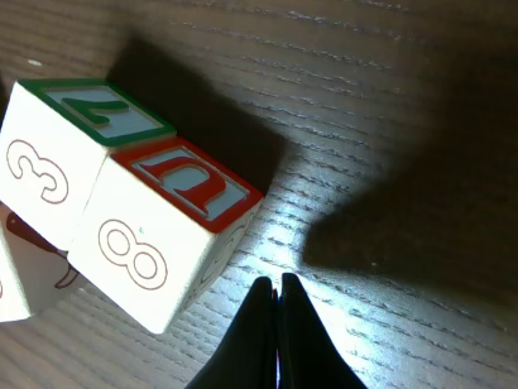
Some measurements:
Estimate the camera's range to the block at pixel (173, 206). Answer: 8.2 cm.
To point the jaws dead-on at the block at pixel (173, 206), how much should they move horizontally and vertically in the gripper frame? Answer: 1.9 cm left and 2.8 cm up.
